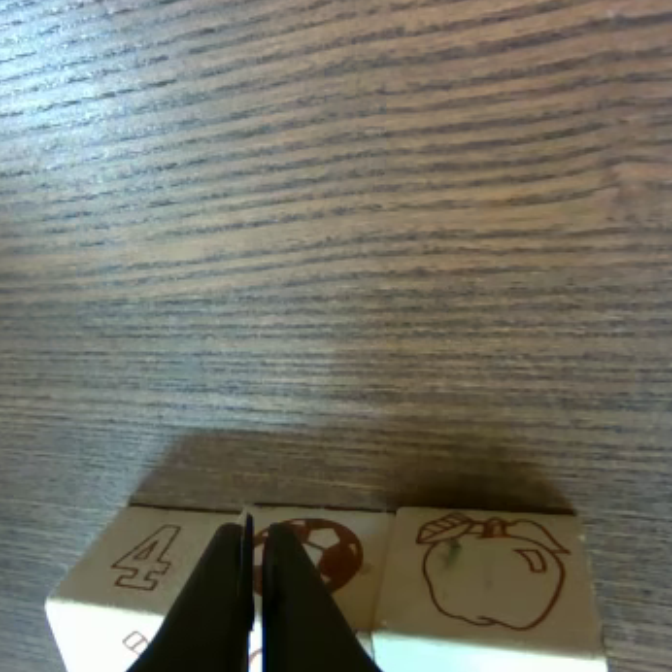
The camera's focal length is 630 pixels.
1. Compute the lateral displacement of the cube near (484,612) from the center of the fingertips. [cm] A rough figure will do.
3 right
